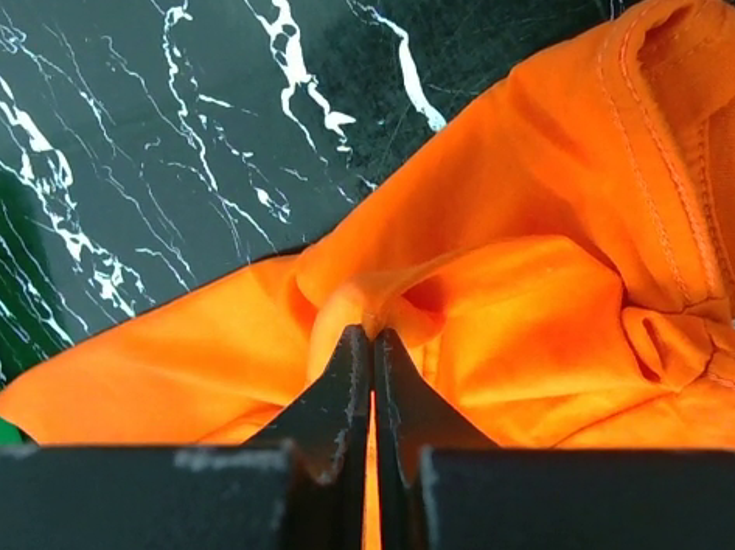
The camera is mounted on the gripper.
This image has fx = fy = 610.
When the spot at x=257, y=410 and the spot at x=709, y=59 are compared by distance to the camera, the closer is the spot at x=709, y=59.
